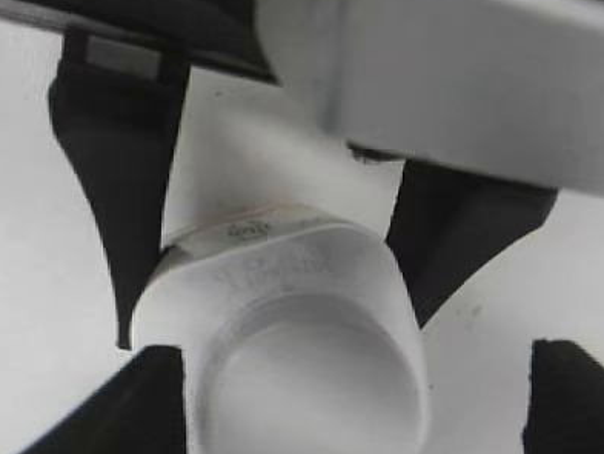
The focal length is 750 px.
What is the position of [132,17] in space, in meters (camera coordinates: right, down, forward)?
(-0.031, -0.038, 0.143)

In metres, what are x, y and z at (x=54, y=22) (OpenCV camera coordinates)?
(-0.046, -0.038, 0.149)

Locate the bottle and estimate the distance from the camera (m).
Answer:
[268,273], 0.151 m

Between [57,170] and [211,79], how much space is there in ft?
0.175

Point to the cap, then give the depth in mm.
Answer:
(311, 413), 129 mm

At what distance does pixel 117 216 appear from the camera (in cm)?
15.7

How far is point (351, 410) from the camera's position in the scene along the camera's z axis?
0.429 ft

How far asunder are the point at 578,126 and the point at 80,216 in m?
0.183

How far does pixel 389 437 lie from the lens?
0.436 ft

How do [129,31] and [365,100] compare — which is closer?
[365,100]

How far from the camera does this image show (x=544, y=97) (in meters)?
0.076

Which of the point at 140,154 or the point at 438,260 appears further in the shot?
the point at 438,260

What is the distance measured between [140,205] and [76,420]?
0.066 metres

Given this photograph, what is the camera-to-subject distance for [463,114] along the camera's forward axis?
78mm

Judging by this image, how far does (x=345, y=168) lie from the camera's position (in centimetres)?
24.9

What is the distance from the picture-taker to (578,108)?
77mm

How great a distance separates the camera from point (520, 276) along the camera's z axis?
0.263 m
